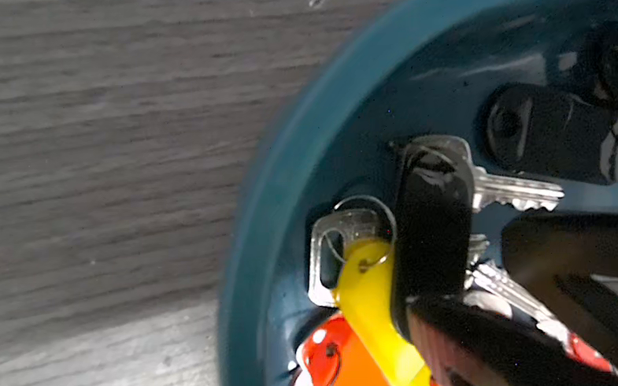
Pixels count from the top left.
Which has the lower depth value, point (436, 318) or point (584, 182)?
Point (436, 318)

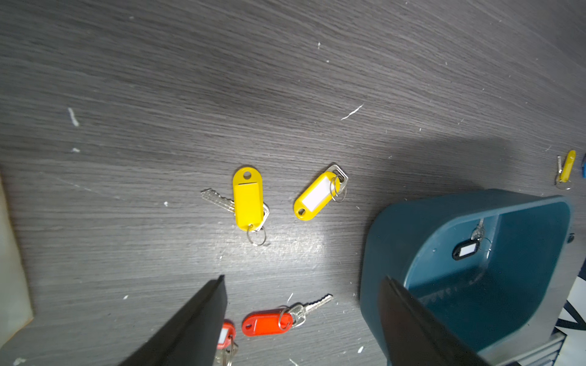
Which has the lower depth value, point (244, 65) or point (283, 165)?
Point (244, 65)

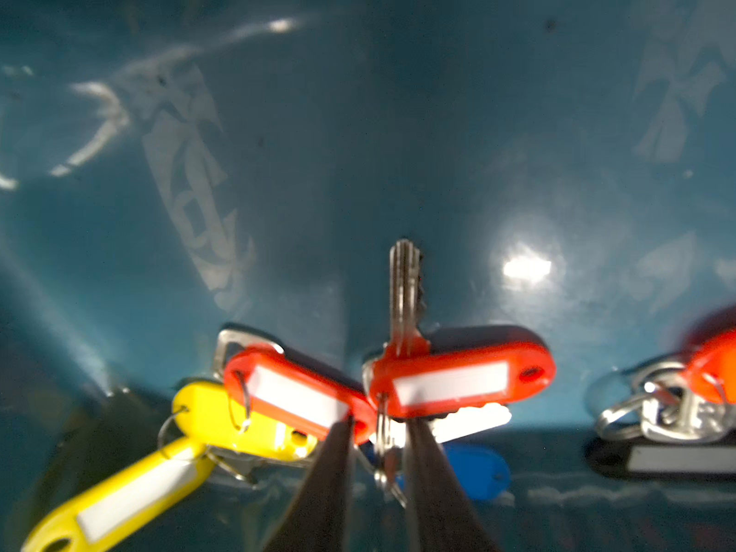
Which has the lower depth value, point (124, 286) or point (440, 168)?
Point (440, 168)

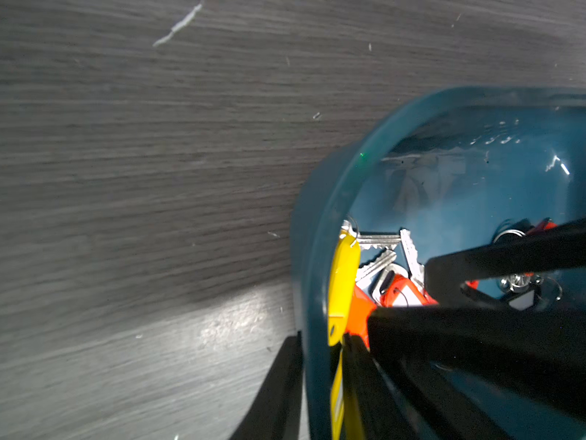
Which has the lower depth value, point (533, 195) or point (134, 205)?
Point (134, 205)

